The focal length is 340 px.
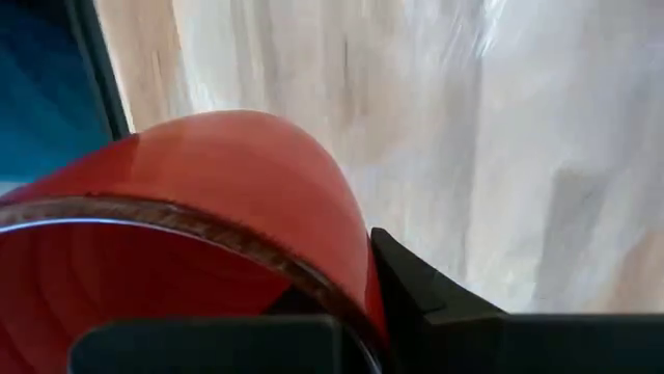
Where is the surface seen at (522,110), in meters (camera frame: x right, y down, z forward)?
(0.103, -0.042, 0.181)

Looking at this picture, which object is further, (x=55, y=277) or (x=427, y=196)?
(x=427, y=196)

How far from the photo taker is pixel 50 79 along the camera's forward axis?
0.33 metres

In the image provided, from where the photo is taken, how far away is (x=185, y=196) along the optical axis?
0.185ft

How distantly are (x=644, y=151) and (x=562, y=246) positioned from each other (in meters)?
0.07

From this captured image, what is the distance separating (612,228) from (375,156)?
14.4 cm

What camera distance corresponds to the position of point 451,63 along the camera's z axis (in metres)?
0.18

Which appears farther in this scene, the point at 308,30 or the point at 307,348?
the point at 308,30

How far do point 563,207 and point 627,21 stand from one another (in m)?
0.10

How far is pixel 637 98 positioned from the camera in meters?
0.17

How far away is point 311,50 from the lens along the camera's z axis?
18.6 centimetres

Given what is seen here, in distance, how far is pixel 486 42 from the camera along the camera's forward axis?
0.567 feet

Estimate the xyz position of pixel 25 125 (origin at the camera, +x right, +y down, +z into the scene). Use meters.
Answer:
(-0.307, -0.064, 0.335)

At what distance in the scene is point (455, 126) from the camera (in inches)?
7.39

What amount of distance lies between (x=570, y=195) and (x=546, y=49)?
0.270 ft

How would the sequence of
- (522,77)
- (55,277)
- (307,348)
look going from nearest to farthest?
(307,348), (55,277), (522,77)

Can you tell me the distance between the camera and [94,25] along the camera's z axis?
0.659 ft
